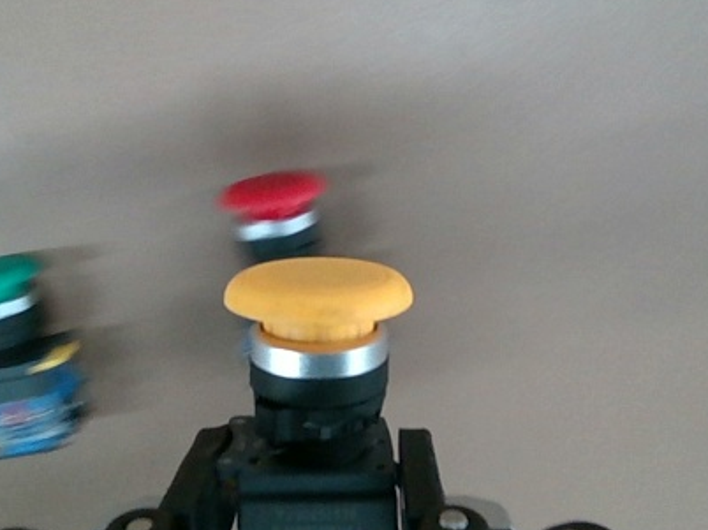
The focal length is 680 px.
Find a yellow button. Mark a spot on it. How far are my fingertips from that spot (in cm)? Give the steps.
Where the fingertips would meet: at (313, 463), depth ≈ 16.4 cm
Yellow button: at (305, 300), depth ≈ 14.3 cm
Forward = object depth - fingertip depth = 14.3 - 16.4 = -2.1 cm
Right of the fingertips ≈ 0.0 cm
Down from the fingertips ≈ -4.2 cm
Total distance = √(forward² + right² + down²) = √((-2.1)² + 0.0² + (-4.2)²) = 4.7 cm
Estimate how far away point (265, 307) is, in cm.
14.4
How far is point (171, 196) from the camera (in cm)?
28.4
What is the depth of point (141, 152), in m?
0.280
